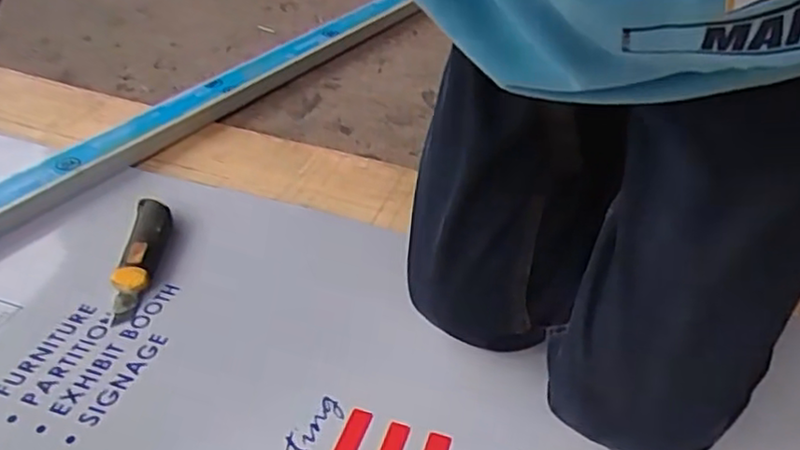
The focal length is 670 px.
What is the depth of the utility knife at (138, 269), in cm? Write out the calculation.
Edges: (160, 202), (115, 324)
Physical span across the line of sight ≈ 12.2 cm
Span in pixels = √((160 - 115)² + (324 - 202)²) = 130 px
Depth = focal length · physical span / span in pixels = 670 · 12.2 / 130 = 62.9 cm
